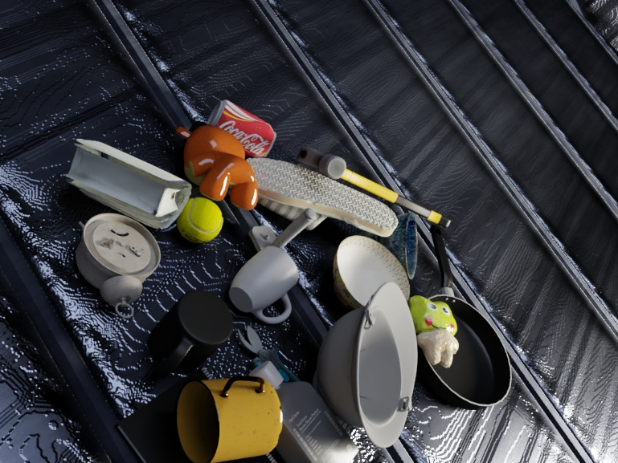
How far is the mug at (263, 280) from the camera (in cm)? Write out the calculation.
Edges: (283, 248), (253, 314)
Real size: about 10.5 cm
Size in the image = sqrt((283 - 253)^2 + (314 - 248)^2) = 72 px
Focal length: about 740 px
Depth = focal length * real size / size in the image = 740 * 10.5 / 72 = 107.9 cm
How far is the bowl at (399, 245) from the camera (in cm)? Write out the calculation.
Edges: (409, 212), (409, 279)
Real size: about 11.4 cm
Size in the image = 279 - 212 = 67 px
Depth = focal length * real size / size in the image = 740 * 11.4 / 67 = 125.9 cm
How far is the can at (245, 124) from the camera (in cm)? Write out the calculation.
Edges: (212, 111), (272, 148)
Real size: about 11.5 cm
Size in the image = sqrt((272 - 212)^2 + (148 - 111)^2) = 70 px
Depth = focal length * real size / size in the image = 740 * 11.5 / 70 = 121.6 cm
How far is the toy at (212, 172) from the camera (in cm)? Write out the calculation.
Edges: (216, 126), (216, 201)
Real size: about 11.2 cm
Size in the image = 201 - 126 = 75 px
Depth = focal length * real size / size in the image = 740 * 11.2 / 75 = 110.5 cm
